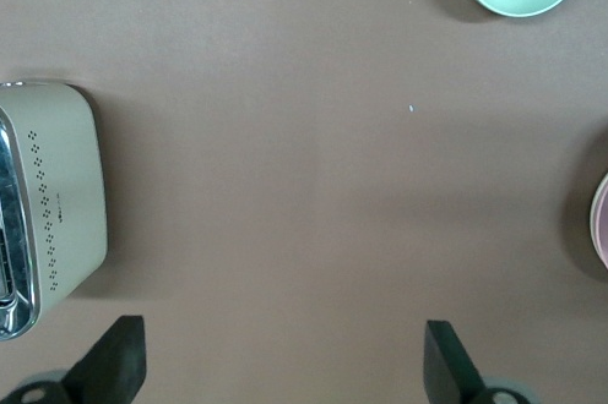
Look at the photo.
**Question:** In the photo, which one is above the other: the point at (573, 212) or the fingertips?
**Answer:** The point at (573, 212).

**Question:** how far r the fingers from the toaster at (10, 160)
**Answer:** Approximately 0.381 m.

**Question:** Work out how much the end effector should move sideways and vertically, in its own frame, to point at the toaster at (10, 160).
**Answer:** Left 0.267 m, up 0.044 m.

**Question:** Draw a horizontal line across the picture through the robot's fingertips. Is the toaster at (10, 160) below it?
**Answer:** No.

